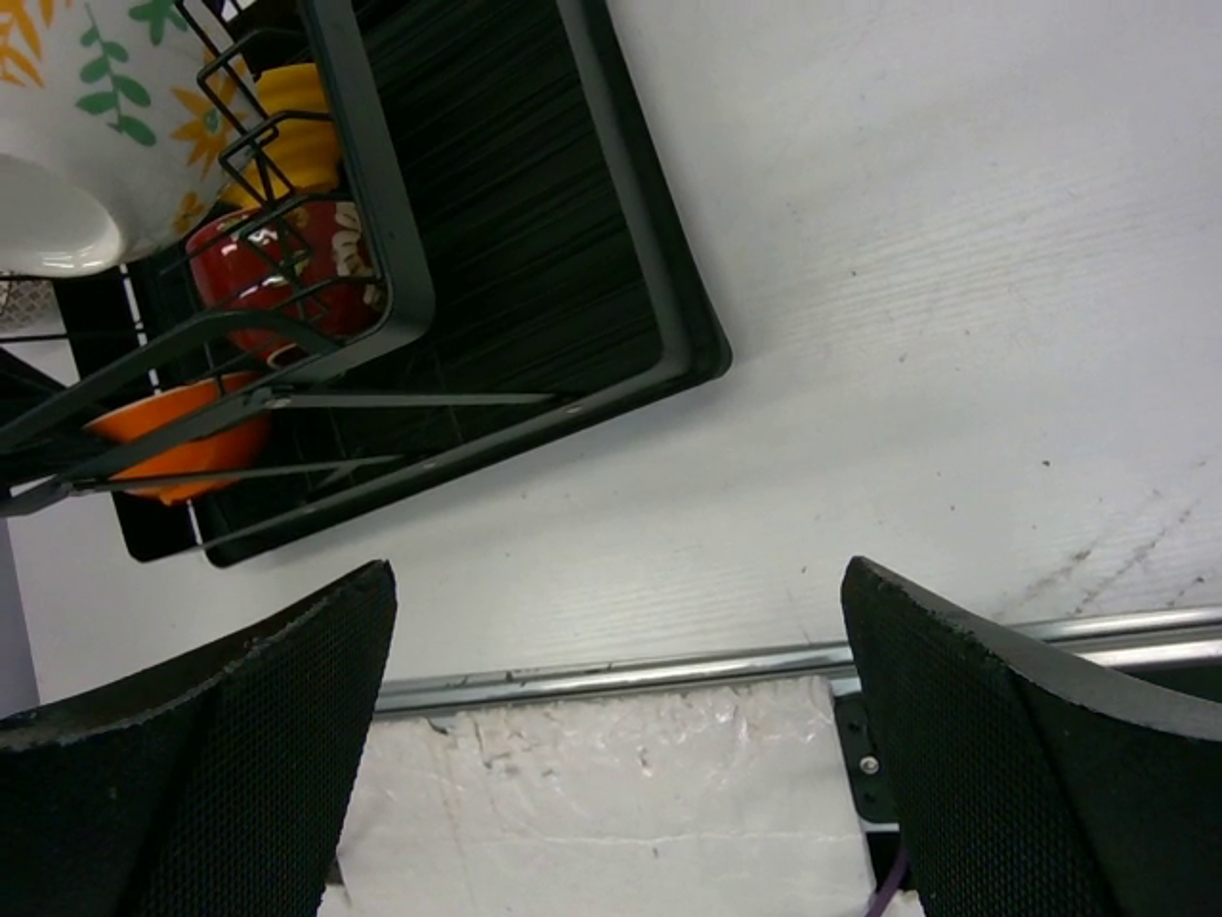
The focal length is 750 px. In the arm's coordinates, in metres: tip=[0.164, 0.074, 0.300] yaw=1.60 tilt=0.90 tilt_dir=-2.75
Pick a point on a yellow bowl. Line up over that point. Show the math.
Yellow bowl: at (308, 151)
Spot straight below the gripper: (838, 477)
Gap right in the picture ~ -0.273 m
Gap up in the picture ~ 0.180 m
Picture right, in the arm's axes = (cos(yaw), sin(yaw)) = (cos(1.60), sin(1.60)) = (-0.029, 1.000)
Picture up, in the arm's axes = (-sin(yaw), cos(yaw)) = (-1.000, -0.029)
Move = gap right * picture right + gap up * picture up = -0.273 * (-0.029, 1.000) + 0.180 * (-1.000, -0.029) = (-0.172, -0.278) m
Goal = tip + move = (0.164, 0.074) + (-0.172, -0.278) = (-0.008, -0.204) m
Distance to move = sqrt((-0.172)**2 + (-0.278)**2) = 0.327 m
Already lined up (within 0.02 m)? 0.327 >= 0.02, so no
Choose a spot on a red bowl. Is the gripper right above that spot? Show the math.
Red bowl: at (239, 266)
Spot straight below the gripper: (838, 477)
Gap right in the picture ~ -0.271 m
Gap up in the picture ~ 0.108 m
Picture right, in the arm's axes = (cos(yaw), sin(yaw)) = (cos(1.60), sin(1.60)) = (-0.029, 1.000)
Picture up, in the arm's axes = (-sin(yaw), cos(yaw)) = (-1.000, -0.029)
Move = gap right * picture right + gap up * picture up = -0.271 * (-0.029, 1.000) + 0.108 * (-1.000, -0.029) = (-0.100, -0.274) m
Goal = tip + move = (0.164, 0.074) + (-0.100, -0.274) = (0.064, -0.200) m
Distance to move = sqrt((-0.100)**2 + (-0.274)**2) = 0.292 m
Lined up (within 0.02 m)? 0.292 >= 0.02, so no
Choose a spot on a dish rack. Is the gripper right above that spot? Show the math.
Dish rack: at (548, 310)
Spot straight below the gripper: (838, 477)
Gap right in the picture ~ -0.163 m
Gap up in the picture ~ 0.096 m
Picture right, in the arm's axes = (cos(yaw), sin(yaw)) = (cos(1.60), sin(1.60)) = (-0.029, 1.000)
Picture up, in the arm's axes = (-sin(yaw), cos(yaw)) = (-1.000, -0.029)
Move = gap right * picture right + gap up * picture up = -0.163 * (-0.029, 1.000) + 0.096 * (-1.000, -0.029) = (-0.091, -0.166) m
Goal = tip + move = (0.164, 0.074) + (-0.091, -0.166) = (0.073, -0.092) m
Distance to move = sqrt((-0.091)**2 + (-0.166)**2) = 0.189 m
Lined up (within 0.02 m)? 0.189 >= 0.02, so no
